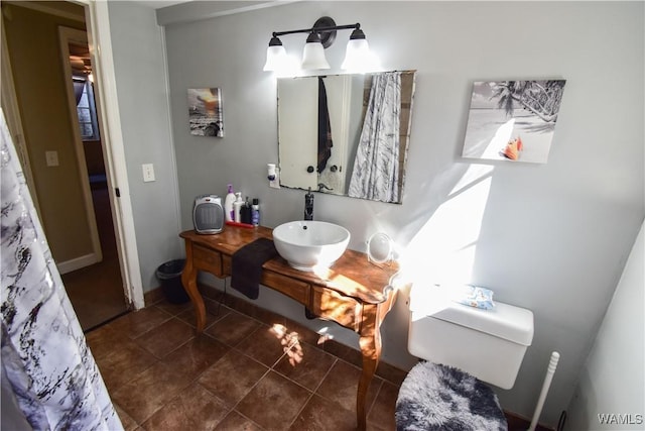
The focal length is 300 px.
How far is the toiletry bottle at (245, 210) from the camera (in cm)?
209.2
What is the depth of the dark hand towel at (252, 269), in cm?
161.1
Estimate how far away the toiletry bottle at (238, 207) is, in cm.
210.7
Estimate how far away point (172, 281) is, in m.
2.447
